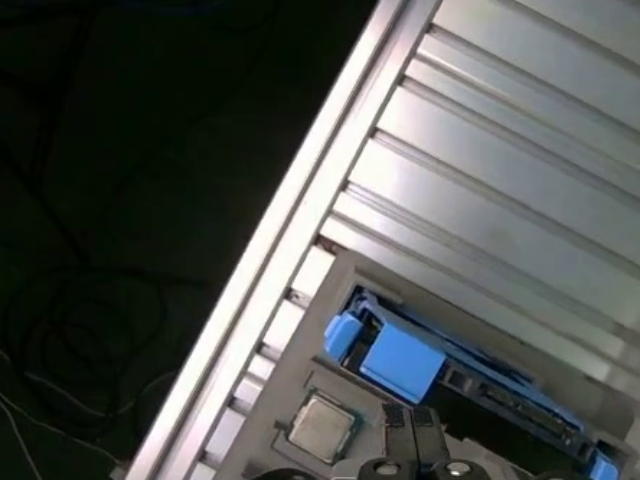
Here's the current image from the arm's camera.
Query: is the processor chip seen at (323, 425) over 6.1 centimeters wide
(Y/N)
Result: N
